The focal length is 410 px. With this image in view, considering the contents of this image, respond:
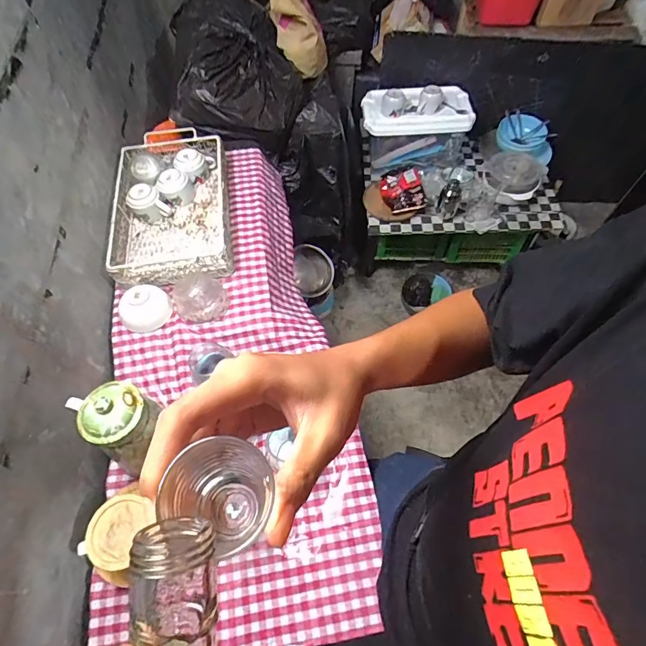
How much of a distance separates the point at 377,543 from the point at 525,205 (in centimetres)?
137.8

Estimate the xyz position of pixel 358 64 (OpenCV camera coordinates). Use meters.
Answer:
(0.136, -0.996, 1.575)

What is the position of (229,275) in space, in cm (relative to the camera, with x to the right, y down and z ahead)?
(-21.6, -11.0, 94.0)

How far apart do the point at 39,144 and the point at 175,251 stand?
32.9 centimetres

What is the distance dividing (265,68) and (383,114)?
1.592 ft

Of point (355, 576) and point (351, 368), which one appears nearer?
point (351, 368)

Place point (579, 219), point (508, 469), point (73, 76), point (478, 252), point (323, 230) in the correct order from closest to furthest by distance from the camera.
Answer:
point (508, 469), point (73, 76), point (323, 230), point (478, 252), point (579, 219)

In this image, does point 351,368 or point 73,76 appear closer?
point 351,368

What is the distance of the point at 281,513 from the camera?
17.2cm

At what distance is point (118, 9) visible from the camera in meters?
1.255

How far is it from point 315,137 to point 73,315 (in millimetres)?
848

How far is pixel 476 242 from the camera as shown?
1623 mm

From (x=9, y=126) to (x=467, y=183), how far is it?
4.431 feet

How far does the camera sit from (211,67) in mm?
1071

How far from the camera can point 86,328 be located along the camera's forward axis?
812 mm

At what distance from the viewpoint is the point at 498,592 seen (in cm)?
28.1

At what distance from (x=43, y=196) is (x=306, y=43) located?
2.958 feet

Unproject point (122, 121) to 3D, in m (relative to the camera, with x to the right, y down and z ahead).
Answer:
(-0.589, -0.592, 1.199)

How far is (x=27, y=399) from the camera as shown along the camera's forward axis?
612 mm

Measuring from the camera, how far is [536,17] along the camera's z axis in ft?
5.196

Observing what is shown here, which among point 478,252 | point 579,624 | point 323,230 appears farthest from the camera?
point 478,252

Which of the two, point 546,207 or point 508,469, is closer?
point 508,469

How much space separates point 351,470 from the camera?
748 mm
